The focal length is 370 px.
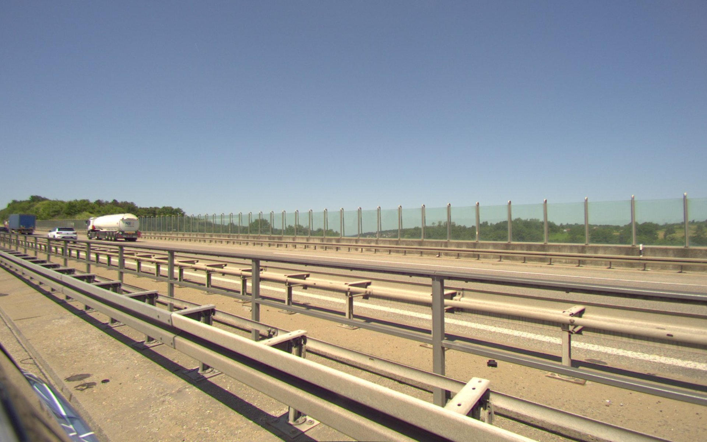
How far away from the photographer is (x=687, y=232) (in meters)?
17.1

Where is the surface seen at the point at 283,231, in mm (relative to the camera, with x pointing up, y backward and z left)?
(-1158, -36538, 6410)

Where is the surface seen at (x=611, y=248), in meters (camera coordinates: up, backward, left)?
(-1.43, -18.80, -13.48)

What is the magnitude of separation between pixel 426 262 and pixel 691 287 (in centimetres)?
1234

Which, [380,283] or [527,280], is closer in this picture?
[380,283]

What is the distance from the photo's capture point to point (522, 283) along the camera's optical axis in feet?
39.0

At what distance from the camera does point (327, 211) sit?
108 ft

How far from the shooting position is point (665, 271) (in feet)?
54.9

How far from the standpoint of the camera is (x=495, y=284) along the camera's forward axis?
11610 millimetres

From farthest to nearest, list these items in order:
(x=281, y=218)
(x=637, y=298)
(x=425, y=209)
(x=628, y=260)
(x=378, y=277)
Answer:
(x=281, y=218) → (x=425, y=209) → (x=628, y=260) → (x=378, y=277) → (x=637, y=298)

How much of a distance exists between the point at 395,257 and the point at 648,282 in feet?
47.1

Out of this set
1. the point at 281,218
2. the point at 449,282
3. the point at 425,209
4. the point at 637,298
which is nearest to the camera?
the point at 637,298

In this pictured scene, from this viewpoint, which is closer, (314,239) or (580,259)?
(580,259)

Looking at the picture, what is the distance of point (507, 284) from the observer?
11.3 metres

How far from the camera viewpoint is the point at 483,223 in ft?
77.3

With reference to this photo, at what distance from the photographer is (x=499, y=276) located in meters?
14.2

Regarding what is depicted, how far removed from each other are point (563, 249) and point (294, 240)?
22670 millimetres

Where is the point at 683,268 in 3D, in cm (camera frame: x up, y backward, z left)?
(-219, -1699, -1550)

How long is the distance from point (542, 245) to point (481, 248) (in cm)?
355

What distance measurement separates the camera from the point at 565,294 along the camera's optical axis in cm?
949

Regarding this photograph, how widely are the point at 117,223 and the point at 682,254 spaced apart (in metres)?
51.3

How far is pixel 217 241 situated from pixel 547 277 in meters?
36.5

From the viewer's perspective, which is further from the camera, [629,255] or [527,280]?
[629,255]
